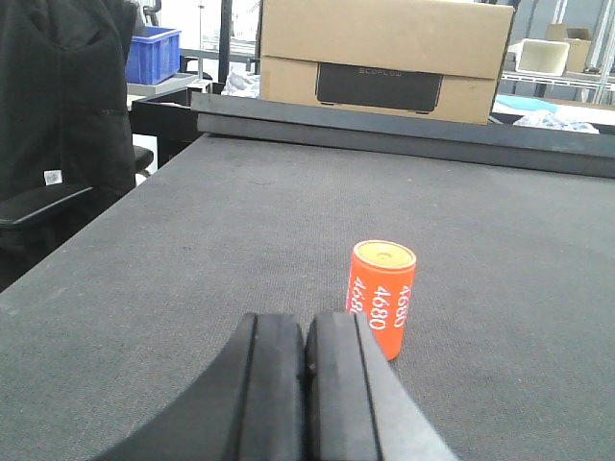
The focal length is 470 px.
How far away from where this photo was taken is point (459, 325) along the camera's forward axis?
0.41 metres

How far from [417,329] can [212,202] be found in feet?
1.11

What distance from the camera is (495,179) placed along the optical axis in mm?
838

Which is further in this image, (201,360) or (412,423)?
(201,360)

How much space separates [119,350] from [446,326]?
26.5 cm

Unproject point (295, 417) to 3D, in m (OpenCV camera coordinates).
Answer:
(0.000, 0.033, 0.076)

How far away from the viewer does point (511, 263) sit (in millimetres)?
533

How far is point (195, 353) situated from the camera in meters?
0.35

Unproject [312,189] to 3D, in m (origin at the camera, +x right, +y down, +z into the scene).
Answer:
(0.024, -0.030, 0.718)

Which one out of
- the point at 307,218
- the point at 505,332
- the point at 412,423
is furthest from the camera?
the point at 307,218

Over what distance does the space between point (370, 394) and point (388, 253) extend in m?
0.28

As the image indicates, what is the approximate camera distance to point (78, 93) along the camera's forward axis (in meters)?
0.89

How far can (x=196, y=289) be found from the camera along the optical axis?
1.403 feet

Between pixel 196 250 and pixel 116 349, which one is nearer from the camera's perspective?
pixel 116 349

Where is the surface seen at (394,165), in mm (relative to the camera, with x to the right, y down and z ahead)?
(180, -81, 874)

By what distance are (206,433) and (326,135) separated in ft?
2.91

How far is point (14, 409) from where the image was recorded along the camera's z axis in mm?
286

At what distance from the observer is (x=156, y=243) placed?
510mm

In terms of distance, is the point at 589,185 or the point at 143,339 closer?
the point at 143,339

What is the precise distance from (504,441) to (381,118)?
27.74 inches

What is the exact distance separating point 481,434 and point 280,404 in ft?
0.90

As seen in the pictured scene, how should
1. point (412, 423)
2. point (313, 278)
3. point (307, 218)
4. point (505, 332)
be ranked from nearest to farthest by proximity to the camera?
point (412, 423), point (505, 332), point (313, 278), point (307, 218)

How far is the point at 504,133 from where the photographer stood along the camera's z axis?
37.05 inches
